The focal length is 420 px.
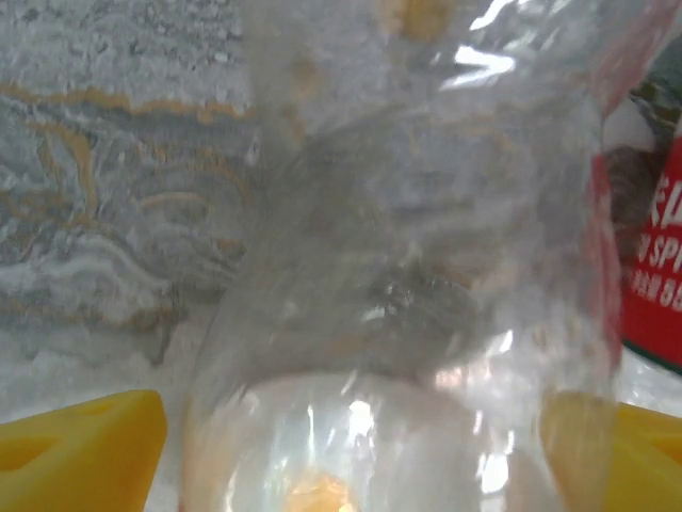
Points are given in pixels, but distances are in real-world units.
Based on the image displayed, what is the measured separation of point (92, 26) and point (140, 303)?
0.213ft

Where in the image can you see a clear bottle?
[416,267]

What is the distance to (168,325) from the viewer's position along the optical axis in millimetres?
108

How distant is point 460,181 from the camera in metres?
0.11

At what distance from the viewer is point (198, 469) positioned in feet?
0.35

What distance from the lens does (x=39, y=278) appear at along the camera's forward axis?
0.335 feet

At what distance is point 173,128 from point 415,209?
6.2cm

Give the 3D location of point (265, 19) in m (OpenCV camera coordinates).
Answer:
(-0.019, -0.055, 0.096)

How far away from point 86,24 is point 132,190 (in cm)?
3.7

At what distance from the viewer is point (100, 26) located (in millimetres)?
93

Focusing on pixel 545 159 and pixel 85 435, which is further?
pixel 545 159

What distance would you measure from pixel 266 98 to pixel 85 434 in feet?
0.26

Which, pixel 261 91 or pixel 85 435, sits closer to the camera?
pixel 85 435

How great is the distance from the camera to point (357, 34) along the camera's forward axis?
9.8 cm

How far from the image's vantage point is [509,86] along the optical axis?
0.10 m

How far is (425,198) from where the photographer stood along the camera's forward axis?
10.7 centimetres

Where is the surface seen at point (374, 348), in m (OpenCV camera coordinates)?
(0.008, 0.024, 0.112)
